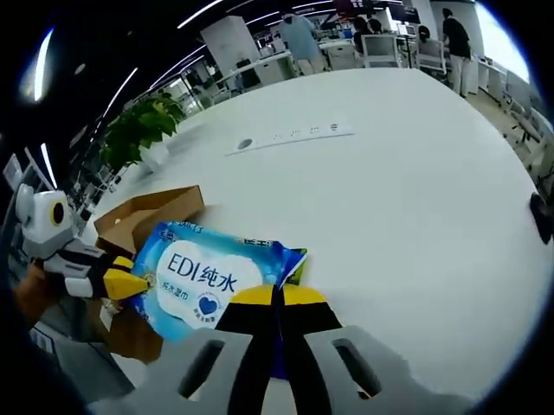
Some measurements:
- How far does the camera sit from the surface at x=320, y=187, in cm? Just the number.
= 26
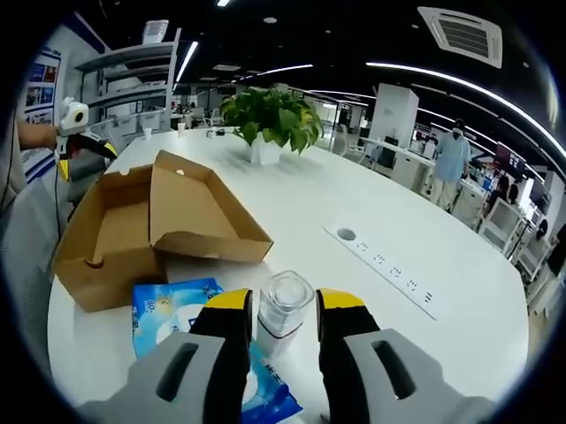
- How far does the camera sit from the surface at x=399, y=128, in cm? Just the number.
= 423
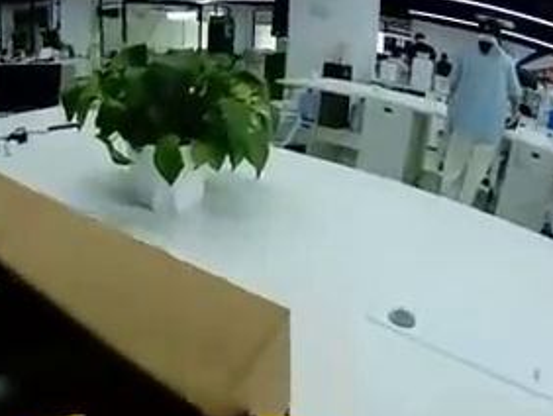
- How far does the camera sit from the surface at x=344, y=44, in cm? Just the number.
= 539
